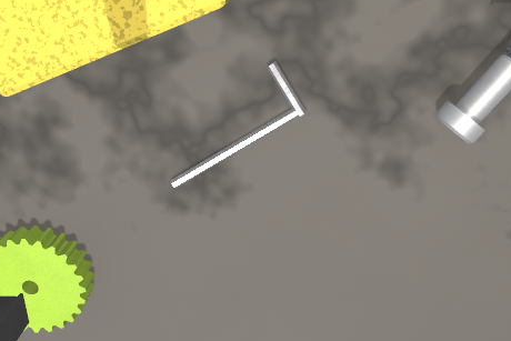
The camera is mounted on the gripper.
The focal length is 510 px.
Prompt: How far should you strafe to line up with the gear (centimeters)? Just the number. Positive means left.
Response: +10.6

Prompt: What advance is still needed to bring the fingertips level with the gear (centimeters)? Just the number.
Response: 10.5

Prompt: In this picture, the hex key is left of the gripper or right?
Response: left

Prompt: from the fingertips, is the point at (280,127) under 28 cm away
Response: Yep

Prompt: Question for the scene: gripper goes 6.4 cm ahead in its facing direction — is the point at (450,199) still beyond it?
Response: Yep

